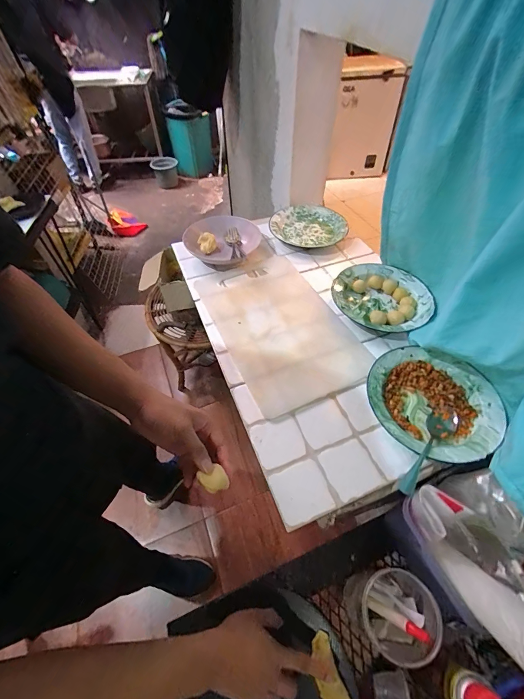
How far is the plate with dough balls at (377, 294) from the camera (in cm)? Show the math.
Opposite edges: (331, 285), (435, 311)
True size across the line of sight ≈ 23.4 cm
Apparent size = √((435 − 331)² + (311 − 285)²) = 107 px
Focal length ≈ 310 px
Distance from the camera = focal length × true size / apparent size = 310 × 23.4 / 107 = 67.8 cm
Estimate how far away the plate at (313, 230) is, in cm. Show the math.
Opposite edges: (268, 227), (348, 227)
True size across the line of sight ≈ 22.4 cm
Apparent size = 348 − 268 = 80 px
Distance from the camera = focal length × true size / apparent size = 310 × 22.4 / 80 = 86.8 cm
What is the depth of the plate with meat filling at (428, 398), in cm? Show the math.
Opposite edges: (369, 404), (503, 405)
True size across the line of sight ≈ 22.9 cm
Apparent size = √((503 − 369)² + (405 − 404)²) = 134 px
Distance from the camera = focal length × true size / apparent size = 310 × 22.9 / 134 = 53.0 cm
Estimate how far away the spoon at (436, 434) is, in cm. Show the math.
Opposite edges: (454, 413), (400, 492)
True size across the line of sight ≈ 15.0 cm
Apparent size = √((454 − 400)² + (492 − 413)²) = 96 px
Distance from the camera = focal length × true size / apparent size = 310 × 15.0 / 96 = 48.4 cm
